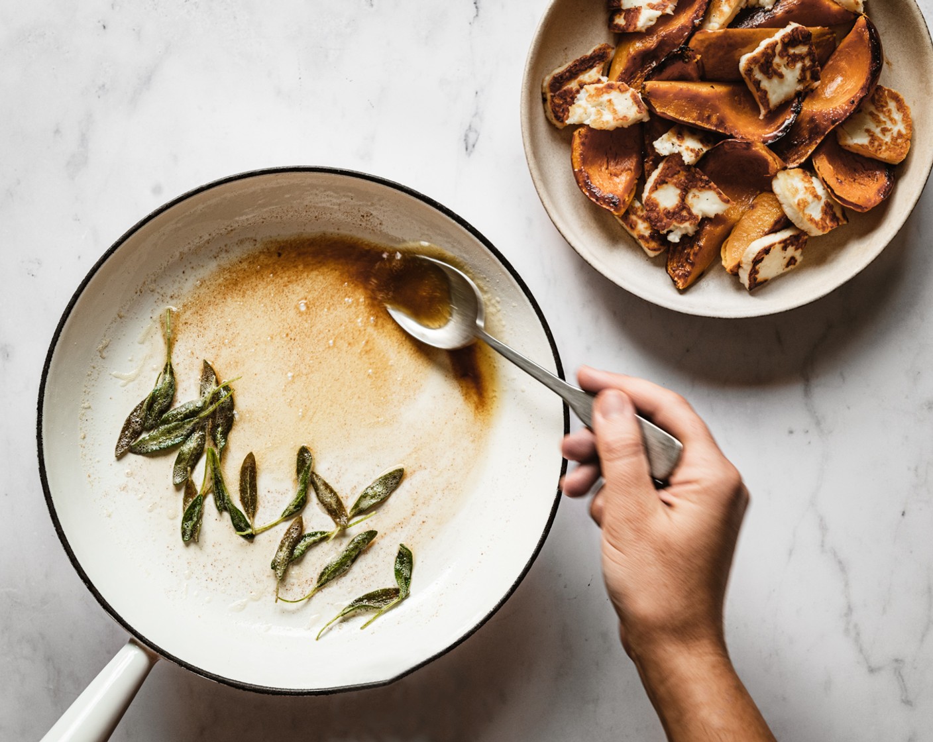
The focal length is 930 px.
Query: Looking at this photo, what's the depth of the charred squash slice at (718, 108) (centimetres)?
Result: 48.9 cm.
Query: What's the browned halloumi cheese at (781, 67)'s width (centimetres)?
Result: 3.5 cm.
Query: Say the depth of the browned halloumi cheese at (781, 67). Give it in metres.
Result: 0.477 m.
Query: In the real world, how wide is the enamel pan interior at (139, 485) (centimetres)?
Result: 28.1 cm.
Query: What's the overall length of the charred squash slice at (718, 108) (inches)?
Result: 3.2 in.
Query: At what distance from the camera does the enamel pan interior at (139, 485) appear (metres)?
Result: 0.503 m.
